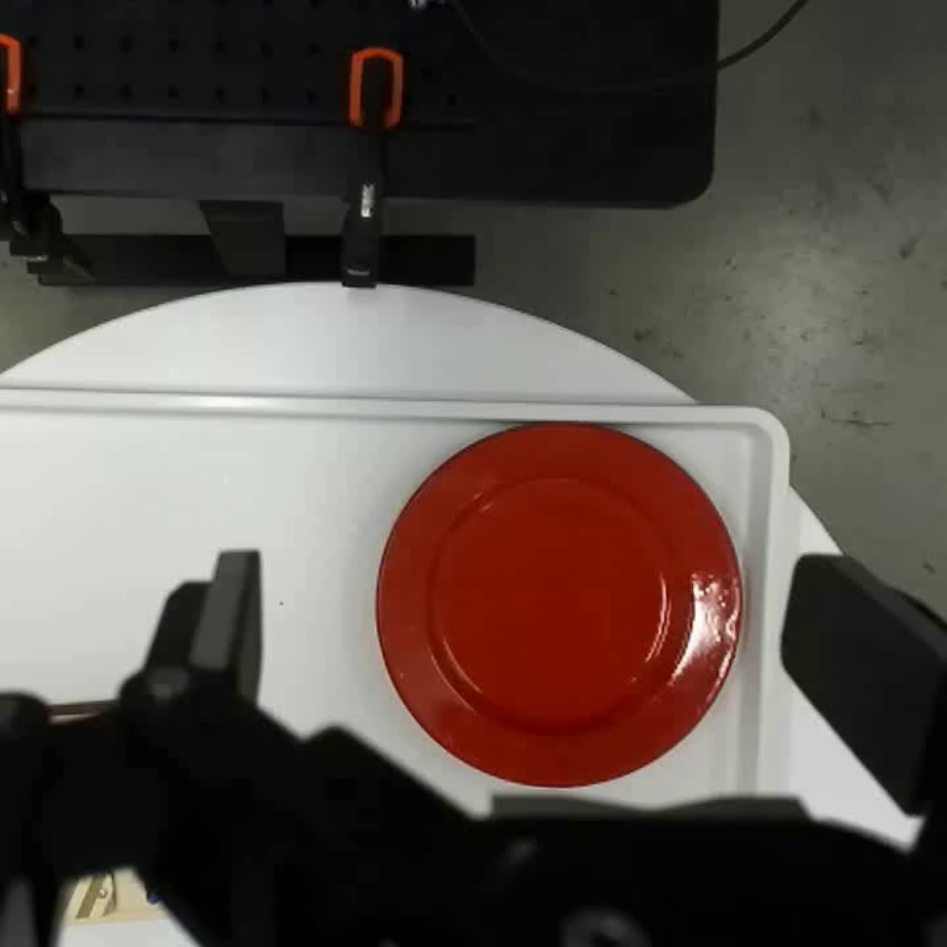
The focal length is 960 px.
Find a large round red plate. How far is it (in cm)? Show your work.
Pixel: (562, 567)
Endpoints: (378, 605), (739, 605)
Size in the image = 739 - 378 = 361 px
Physical size ≈ 25.8 cm
Distance = focal length · physical size / size in the image = 960 · 25.8 / 361 = 68.6 cm
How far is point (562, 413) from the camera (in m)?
0.68
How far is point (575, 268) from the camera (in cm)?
150.1
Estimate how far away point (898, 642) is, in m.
0.13
